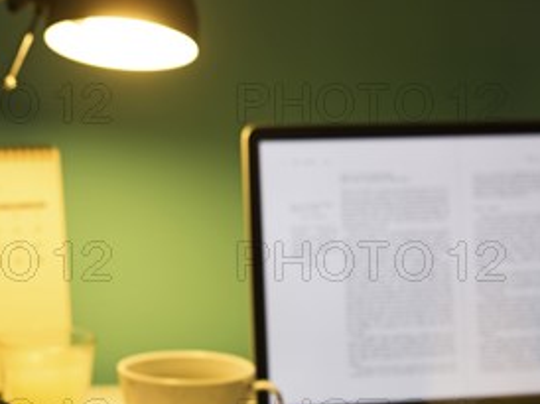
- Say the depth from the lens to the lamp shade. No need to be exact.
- Looks like 1.2 m.
